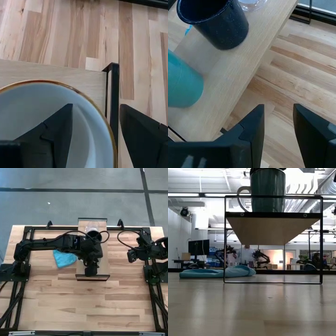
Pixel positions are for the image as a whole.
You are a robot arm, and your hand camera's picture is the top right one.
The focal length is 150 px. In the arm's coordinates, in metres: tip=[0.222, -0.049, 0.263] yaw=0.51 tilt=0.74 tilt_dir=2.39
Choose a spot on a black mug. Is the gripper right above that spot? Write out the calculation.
Black mug: pixel (214, 21)
Spot straight below the gripper: (302, 129)
Offset right in the image: about -0.100 m
Offset up in the image: about 0.142 m
Image right, in the arm's axes = (cos(yaw), sin(yaw)) = (cos(0.51), sin(0.51)) = (0.873, 0.488)
Image up, in the arm's axes = (-sin(yaw), cos(yaw)) = (-0.488, 0.873)
Move = offset right * image right + offset up * image up = -0.100 * (0.873, 0.488) + 0.142 * (-0.488, 0.873) = (-0.157, 0.075) m
Target = tip + move = (0.222, -0.049) + (-0.157, 0.075) = (0.065, 0.026) m
Distance to move = sqrt((-0.157)^2 + 0.075^2) = 0.174 m
Lined up (within 0.02 m)? 0.174 >= 0.02, so no
